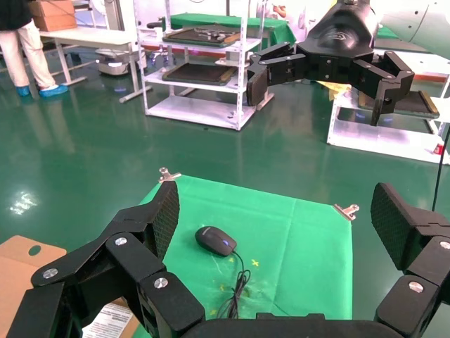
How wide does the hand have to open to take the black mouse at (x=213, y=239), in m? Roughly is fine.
about 0.05 m
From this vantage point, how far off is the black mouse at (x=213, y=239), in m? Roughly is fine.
about 0.71 m
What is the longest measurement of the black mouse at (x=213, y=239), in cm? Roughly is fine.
about 10 cm
